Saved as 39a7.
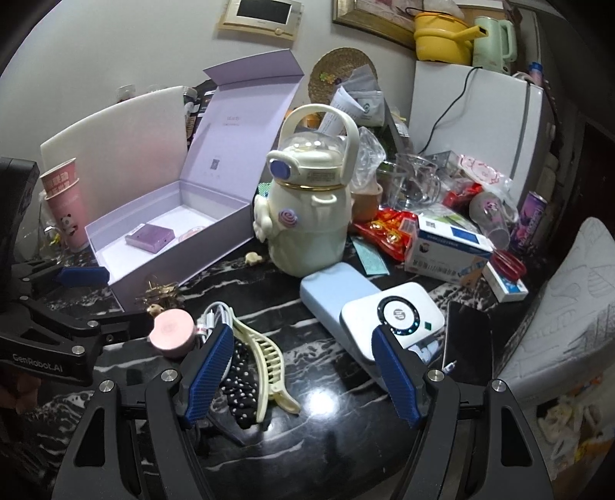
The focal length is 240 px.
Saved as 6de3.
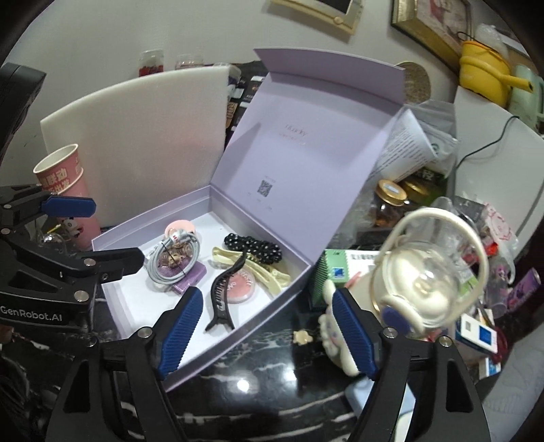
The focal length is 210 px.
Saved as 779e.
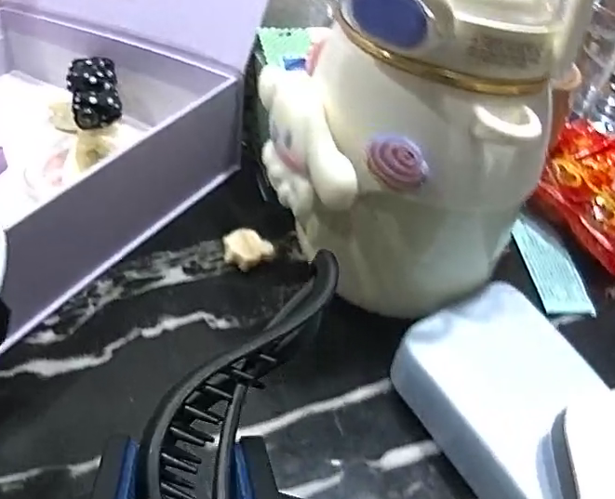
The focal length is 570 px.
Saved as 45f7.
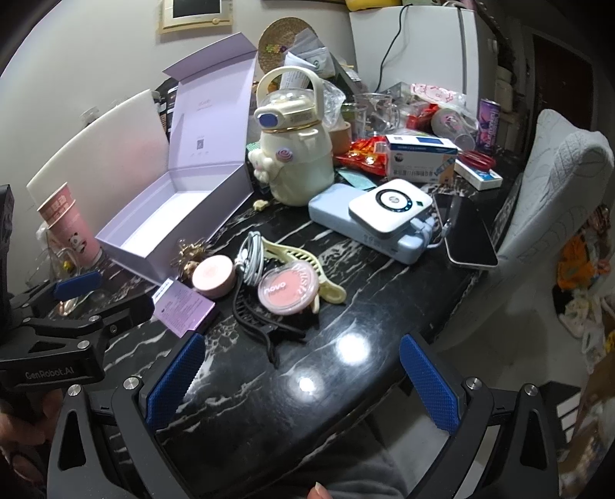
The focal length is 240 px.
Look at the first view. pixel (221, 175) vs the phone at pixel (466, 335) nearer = phone at pixel (466, 335)
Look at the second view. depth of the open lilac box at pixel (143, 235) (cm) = 29.4
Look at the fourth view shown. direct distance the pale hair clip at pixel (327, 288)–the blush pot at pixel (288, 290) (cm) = 3.7
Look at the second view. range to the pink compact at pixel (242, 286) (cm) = 26.4
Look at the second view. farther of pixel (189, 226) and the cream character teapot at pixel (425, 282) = pixel (189, 226)
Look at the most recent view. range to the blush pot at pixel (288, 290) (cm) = 20.5
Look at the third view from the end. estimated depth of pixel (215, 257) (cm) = 28.0
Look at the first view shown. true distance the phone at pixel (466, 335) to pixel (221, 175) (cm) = 42.3
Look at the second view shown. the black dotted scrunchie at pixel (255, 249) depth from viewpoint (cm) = 28.1
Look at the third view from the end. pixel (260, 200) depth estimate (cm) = 28.0
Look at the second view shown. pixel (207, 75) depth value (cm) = 21.4
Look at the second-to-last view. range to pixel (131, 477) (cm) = 9.2
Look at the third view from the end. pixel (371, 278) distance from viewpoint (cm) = 16.0
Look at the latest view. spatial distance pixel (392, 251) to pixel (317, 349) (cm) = 12.8
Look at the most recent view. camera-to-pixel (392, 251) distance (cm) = 24.0
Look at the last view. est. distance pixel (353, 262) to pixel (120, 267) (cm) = 38.3
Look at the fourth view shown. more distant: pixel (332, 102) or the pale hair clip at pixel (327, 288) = pixel (332, 102)
